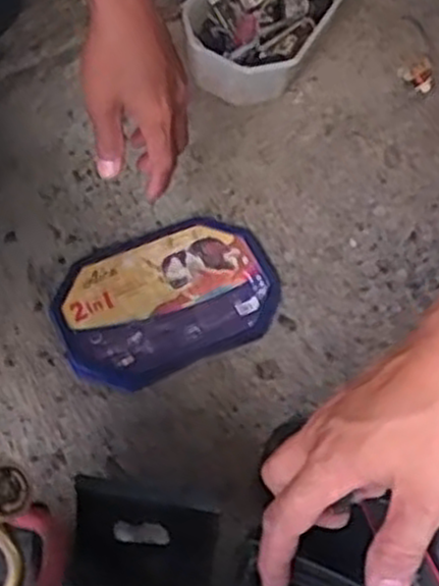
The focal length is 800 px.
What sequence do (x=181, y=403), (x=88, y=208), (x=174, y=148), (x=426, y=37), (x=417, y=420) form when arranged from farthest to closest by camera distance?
(x=426, y=37) → (x=88, y=208) → (x=181, y=403) → (x=174, y=148) → (x=417, y=420)

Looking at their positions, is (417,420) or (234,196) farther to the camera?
(234,196)

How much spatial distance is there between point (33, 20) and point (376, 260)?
0.427 metres

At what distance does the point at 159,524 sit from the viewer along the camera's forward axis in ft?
1.527

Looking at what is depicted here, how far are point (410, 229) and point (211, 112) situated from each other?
8.52 inches

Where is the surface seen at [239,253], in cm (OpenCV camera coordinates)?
(1.7, -3.4, 68.7)

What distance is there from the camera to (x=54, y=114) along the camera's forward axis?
756 mm

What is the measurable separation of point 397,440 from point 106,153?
0.295 meters

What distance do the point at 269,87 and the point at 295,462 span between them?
44.3 centimetres

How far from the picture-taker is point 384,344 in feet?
2.214

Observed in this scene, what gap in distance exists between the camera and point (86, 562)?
19.42 inches

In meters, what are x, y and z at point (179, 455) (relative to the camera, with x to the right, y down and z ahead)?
(-0.031, 0.124, 0.615)

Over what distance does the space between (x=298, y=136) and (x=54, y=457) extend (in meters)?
0.374

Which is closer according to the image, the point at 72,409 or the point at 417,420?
the point at 417,420

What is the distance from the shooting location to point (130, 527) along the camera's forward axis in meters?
0.468

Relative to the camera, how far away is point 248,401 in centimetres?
64.4

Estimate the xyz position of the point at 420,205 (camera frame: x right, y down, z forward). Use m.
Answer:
(0.181, -0.079, 0.744)

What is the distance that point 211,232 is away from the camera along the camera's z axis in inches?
27.52

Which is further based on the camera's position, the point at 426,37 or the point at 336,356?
the point at 426,37

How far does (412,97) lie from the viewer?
0.808 metres

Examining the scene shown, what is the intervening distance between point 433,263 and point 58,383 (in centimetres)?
33.7

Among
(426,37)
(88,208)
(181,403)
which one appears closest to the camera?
(181,403)

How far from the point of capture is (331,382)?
64.7cm
